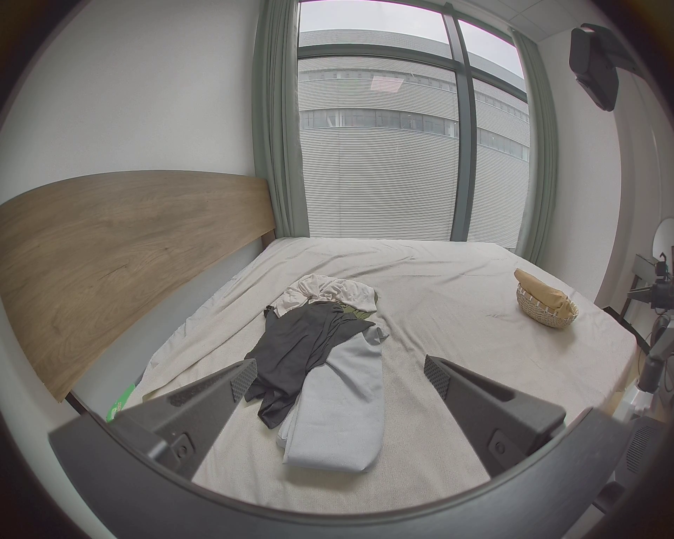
In this picture, how far from the camera is point (212, 184)?
A: 26 in
B: 100 in
C: 41 in
D: 64 in
Answer:
A
Give me the depth of point (270, 360).
A: 13 in
B: 20 in
Answer:
A
Hey, which is nearer the camera, point (342, 167) or point (198, 173)?
A: point (342, 167)
B: point (198, 173)
Answer:
B
Point (435, 370) is how far from point (270, 360)?
A: 29 in
B: 14 in
C: 6 in
D: 3 in
Answer:
B
Distance from point (342, 167) to point (307, 107)?
A: 41 in
B: 23 in
Answer:
B
